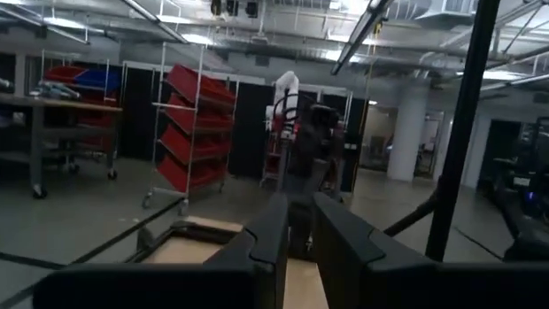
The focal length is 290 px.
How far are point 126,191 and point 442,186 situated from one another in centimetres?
370.1

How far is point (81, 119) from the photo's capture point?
12.840 ft

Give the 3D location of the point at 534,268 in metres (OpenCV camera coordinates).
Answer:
(0.033, 0.014, 0.036)

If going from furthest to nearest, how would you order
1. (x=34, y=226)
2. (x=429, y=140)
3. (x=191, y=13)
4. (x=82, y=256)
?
(x=429, y=140)
(x=191, y=13)
(x=34, y=226)
(x=82, y=256)

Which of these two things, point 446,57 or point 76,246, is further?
point 446,57

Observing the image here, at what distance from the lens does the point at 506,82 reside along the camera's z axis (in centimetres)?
533.4

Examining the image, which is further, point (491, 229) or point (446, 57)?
point (446, 57)

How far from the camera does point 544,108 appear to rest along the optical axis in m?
5.26

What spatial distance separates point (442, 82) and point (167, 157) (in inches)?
207.95

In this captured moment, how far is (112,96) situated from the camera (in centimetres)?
491.3

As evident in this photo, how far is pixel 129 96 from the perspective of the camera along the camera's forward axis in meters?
4.96

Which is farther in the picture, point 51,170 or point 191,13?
point 191,13

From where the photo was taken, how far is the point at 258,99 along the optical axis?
15.839ft

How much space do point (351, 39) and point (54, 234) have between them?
4.31 meters

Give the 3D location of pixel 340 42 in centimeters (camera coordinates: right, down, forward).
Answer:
(111.1, -189.5, 481.8)

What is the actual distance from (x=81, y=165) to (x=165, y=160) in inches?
86.20

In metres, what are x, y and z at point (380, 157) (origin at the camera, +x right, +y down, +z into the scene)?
(2.131, 0.053, 5.760)

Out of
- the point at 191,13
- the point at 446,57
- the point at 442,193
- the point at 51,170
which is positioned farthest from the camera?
the point at 446,57

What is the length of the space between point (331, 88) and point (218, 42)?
2.20 metres

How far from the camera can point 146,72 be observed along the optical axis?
492.3 cm

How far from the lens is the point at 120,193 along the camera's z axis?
139.29 inches

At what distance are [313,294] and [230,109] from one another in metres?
3.68

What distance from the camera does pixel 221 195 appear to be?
3.99 m
